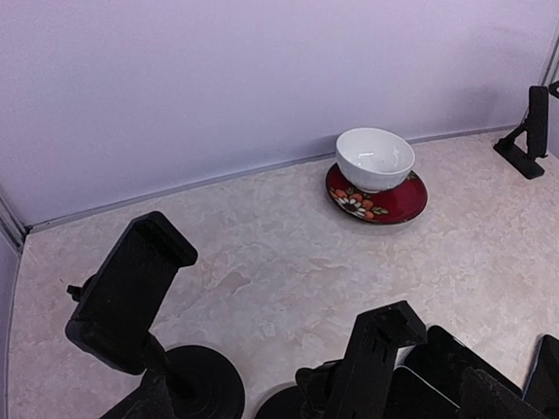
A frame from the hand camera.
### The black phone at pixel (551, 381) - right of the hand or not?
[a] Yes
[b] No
[a] Yes

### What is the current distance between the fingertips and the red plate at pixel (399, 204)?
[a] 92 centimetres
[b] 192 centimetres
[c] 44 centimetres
[c] 44 centimetres

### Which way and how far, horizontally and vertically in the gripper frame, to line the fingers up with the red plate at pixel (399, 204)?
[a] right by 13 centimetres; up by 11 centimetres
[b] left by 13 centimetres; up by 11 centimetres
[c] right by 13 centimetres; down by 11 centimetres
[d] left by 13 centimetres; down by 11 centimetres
[c] right by 13 centimetres; down by 11 centimetres

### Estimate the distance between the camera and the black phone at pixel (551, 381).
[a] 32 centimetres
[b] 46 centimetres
[a] 32 centimetres

